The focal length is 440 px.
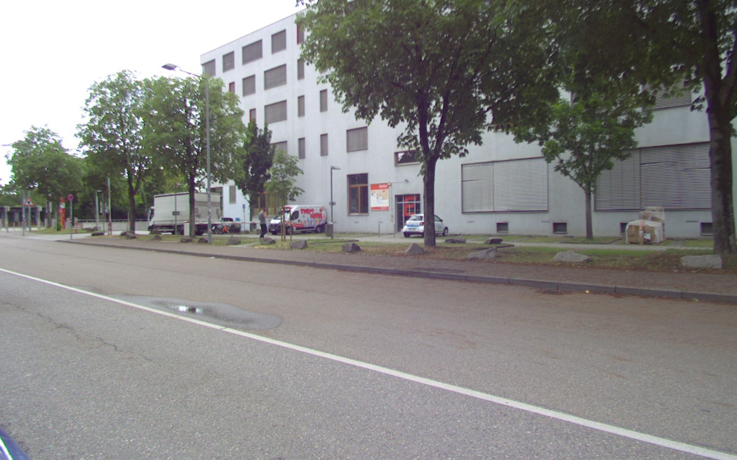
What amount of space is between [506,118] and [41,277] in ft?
49.0

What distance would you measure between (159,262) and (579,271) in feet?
44.3

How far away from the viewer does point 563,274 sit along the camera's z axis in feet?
32.9

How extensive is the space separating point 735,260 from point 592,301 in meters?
4.97

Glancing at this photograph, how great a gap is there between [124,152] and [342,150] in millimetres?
16996

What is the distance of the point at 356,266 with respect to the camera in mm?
12429

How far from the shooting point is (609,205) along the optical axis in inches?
1035

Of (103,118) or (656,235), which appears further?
(103,118)

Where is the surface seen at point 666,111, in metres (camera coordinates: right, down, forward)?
(16.01, -6.22, 24.43)

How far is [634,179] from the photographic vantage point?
25.5 metres

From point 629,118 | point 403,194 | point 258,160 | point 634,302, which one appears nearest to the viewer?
point 634,302

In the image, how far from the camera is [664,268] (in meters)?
10.2

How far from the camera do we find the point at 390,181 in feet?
116

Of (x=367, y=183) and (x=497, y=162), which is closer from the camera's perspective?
(x=497, y=162)

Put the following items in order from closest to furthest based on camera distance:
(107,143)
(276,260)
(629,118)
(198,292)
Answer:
(198,292) → (276,260) → (629,118) → (107,143)

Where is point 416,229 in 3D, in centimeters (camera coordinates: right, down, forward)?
(304, -5, 2867)

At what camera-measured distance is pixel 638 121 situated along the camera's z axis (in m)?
25.2

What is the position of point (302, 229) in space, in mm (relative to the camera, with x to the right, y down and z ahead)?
(-5617, -79, 37027)

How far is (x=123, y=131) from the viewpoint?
27.6 meters

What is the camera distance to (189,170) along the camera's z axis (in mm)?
25224

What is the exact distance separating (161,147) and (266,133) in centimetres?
1734

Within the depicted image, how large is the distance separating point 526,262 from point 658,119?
720 inches

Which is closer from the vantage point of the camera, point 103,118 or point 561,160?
point 561,160
